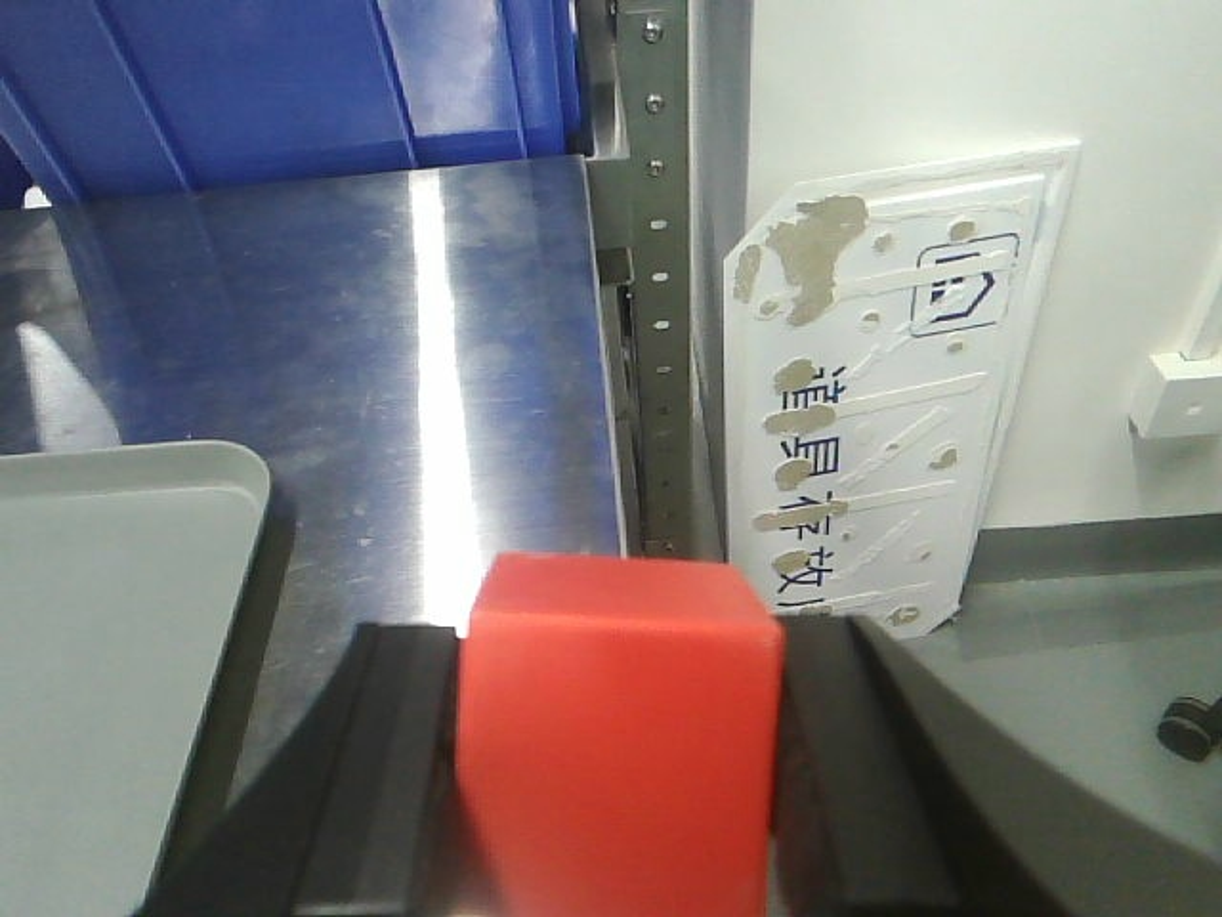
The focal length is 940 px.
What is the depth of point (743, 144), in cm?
79.1
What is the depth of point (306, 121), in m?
0.542
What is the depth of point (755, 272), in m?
0.823
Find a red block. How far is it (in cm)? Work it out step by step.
Pixel: (621, 679)
Endpoints: (459, 733), (772, 744)
Size in the image = √((772 - 459)² + (744 - 733)²) = 313 px
Physical size ≈ 3.0 cm
Depth = focal length × physical size / size in the image = 940 × 3.0 / 313 = 9.0 cm
